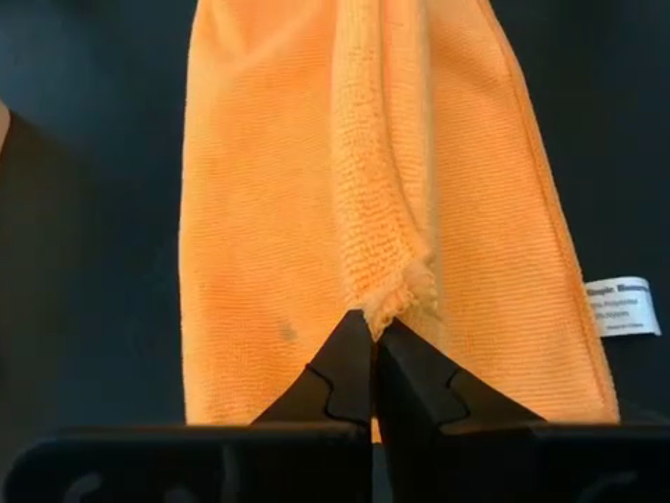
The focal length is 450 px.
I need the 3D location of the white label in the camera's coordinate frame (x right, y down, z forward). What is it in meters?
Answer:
(0.107, 0.017, 0.164)
